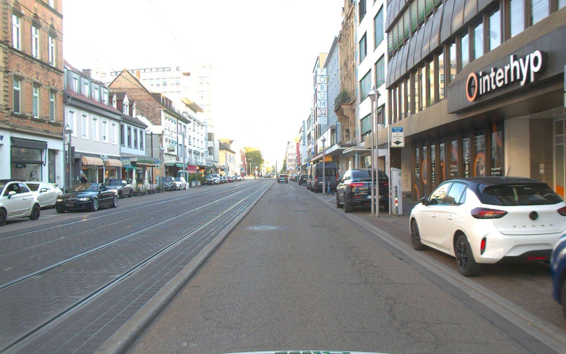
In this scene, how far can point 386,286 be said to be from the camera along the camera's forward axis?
6.79m

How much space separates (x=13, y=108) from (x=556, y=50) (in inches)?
1166

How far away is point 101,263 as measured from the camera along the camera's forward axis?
809 centimetres

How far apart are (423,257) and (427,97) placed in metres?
14.8

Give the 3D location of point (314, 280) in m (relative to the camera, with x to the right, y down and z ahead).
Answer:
(0.40, 1.50, 7.10)

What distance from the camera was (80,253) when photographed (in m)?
9.34

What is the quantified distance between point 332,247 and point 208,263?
310 cm

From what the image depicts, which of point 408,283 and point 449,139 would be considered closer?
point 408,283

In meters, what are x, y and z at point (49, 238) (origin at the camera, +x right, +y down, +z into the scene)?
(-5.89, 1.51, 11.79)

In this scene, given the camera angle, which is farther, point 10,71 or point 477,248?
point 10,71

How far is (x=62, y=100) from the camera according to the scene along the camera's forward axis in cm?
3556

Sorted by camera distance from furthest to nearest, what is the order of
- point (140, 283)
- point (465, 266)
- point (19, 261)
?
point (19, 261) > point (465, 266) > point (140, 283)

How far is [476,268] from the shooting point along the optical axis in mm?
7040

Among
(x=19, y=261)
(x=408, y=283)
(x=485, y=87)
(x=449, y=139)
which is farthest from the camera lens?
(x=449, y=139)

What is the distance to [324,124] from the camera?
66963 millimetres

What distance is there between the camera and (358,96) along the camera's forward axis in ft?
136

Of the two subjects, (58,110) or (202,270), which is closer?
(202,270)

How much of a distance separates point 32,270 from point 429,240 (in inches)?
276

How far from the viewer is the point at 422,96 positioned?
23.6 meters

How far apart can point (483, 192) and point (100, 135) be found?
41123 millimetres

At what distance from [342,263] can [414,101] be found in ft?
59.8

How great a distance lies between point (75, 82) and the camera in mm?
40022

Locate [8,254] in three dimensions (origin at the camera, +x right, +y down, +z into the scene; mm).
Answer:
(-5525, 1517, 9415)
